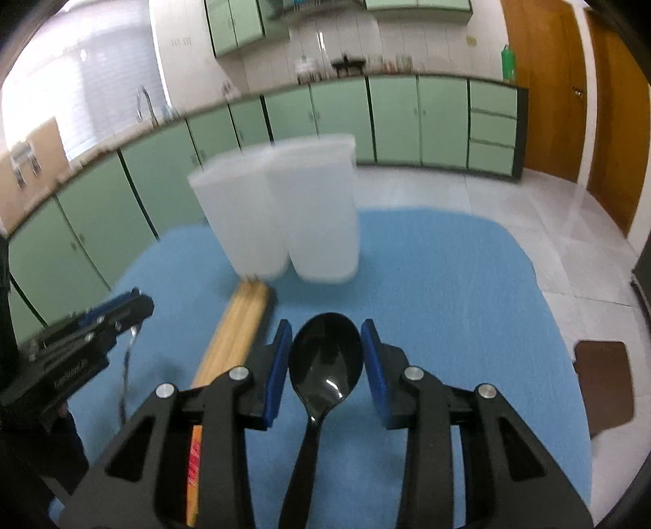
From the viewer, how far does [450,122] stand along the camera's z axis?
1.39 meters

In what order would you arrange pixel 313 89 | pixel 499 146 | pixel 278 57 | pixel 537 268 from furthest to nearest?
pixel 278 57, pixel 313 89, pixel 499 146, pixel 537 268

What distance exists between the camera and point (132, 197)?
40.14 inches

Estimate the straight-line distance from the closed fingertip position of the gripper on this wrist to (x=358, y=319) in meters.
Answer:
0.09

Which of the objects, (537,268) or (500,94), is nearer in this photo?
(537,268)

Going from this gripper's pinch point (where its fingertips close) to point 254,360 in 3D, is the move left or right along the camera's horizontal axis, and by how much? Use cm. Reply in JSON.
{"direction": "left", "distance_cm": 2.9}

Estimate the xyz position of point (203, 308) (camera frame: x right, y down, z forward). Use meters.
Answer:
(-0.135, 0.046, 0.247)

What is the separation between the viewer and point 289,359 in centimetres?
10.7

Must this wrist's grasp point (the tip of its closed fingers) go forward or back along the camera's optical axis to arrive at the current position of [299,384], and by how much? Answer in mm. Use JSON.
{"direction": "back", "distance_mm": 26}

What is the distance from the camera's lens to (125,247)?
40.81 inches

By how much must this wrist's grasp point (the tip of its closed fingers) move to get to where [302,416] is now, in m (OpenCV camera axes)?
(-0.018, 0.069, 0.023)

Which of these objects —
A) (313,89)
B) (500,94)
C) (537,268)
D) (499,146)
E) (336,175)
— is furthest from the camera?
(313,89)

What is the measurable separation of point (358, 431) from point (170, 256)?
14.43 inches

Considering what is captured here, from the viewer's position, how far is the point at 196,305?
0.830 feet

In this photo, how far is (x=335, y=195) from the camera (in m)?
0.18

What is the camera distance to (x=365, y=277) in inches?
9.67

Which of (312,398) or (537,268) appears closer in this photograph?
(312,398)

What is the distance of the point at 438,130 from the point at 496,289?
1732 millimetres

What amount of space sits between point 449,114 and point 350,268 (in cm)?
174.7

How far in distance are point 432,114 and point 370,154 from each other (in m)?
0.60

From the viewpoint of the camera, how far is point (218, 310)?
0.24m

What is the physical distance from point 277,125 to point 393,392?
90.54 inches

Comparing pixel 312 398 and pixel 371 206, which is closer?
pixel 312 398

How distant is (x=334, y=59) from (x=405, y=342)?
8.336 feet

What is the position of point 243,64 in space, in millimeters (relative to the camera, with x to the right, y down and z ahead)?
(-927, -2263, 1996)

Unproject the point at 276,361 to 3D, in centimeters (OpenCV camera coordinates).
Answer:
(-1.9, 3.7, 8.9)

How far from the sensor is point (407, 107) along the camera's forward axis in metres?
1.45
